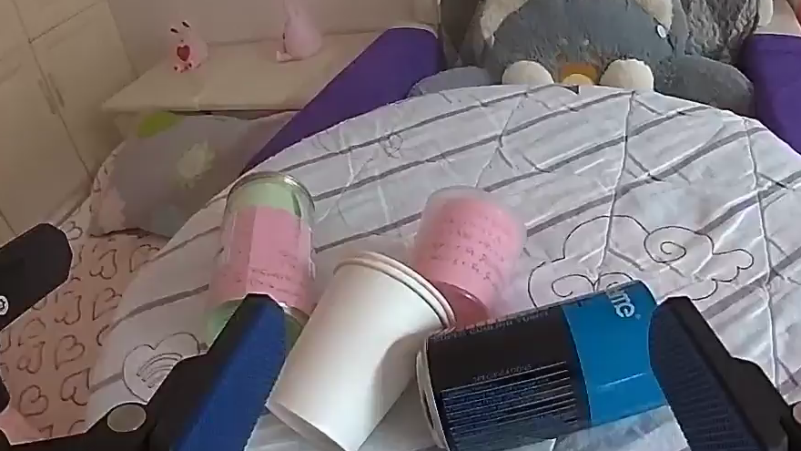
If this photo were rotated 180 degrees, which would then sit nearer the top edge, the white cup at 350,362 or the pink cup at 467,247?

the white cup

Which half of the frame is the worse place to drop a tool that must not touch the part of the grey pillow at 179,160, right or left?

left

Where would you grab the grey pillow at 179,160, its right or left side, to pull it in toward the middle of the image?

right

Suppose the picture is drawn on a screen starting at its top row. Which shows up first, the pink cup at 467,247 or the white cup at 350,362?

the pink cup

